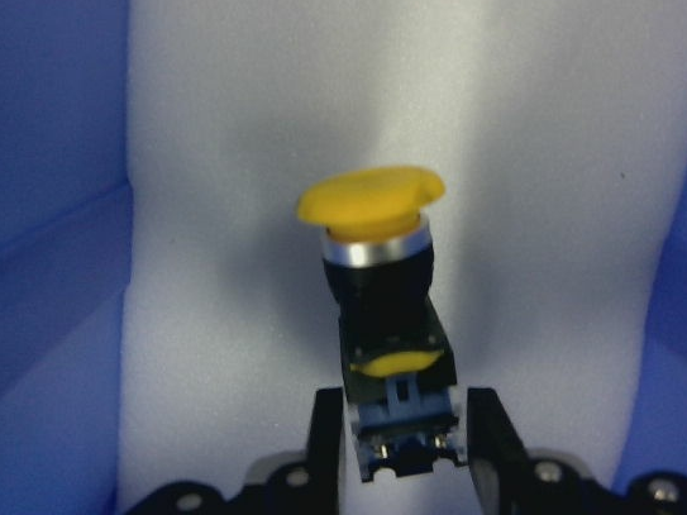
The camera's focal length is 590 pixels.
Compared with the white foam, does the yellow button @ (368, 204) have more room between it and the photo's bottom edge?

No

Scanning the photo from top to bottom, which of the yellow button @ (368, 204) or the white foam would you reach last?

The yellow button

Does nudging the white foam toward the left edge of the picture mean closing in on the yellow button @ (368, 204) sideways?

Yes

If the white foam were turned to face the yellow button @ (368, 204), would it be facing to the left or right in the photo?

Left

